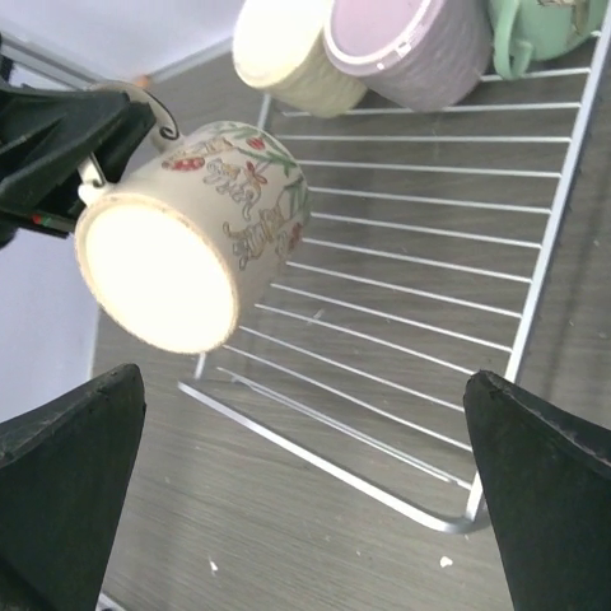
Which direction, right or left, is a sideways-moving arm going if it passes over the cream mug at pixel (187, 234) before the pale green mug at pixel (540, 26)? right
If I poke the left side of the cream mug at pixel (187, 234), as seen in the image, does it move closer to the pale green mug at pixel (540, 26)? yes
